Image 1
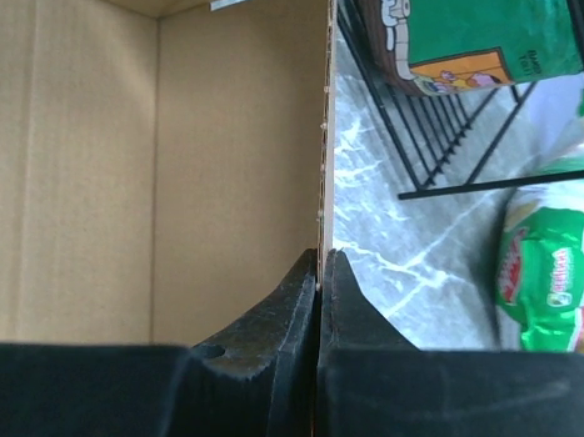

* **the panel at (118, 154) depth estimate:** 21.4cm
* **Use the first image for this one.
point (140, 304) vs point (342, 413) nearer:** point (342, 413)
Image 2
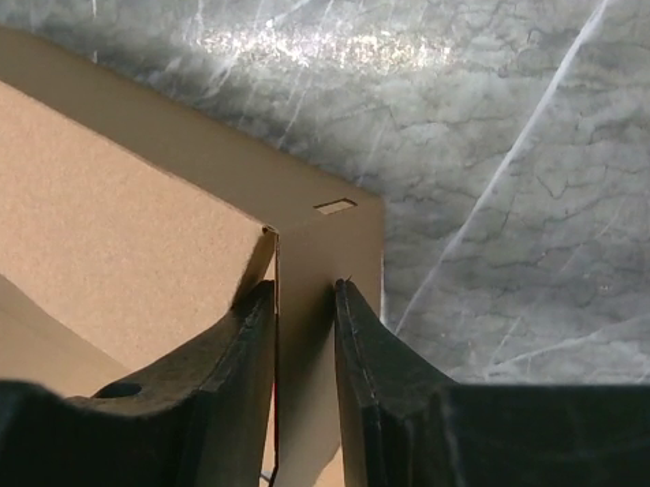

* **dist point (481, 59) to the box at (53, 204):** 13.5cm
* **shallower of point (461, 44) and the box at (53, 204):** the box at (53, 204)
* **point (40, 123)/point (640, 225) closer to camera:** point (40, 123)
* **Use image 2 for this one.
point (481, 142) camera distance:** 17.8cm
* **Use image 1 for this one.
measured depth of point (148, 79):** 22.3cm
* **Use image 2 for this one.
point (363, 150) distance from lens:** 19.4cm
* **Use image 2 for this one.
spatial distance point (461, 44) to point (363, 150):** 4.9cm
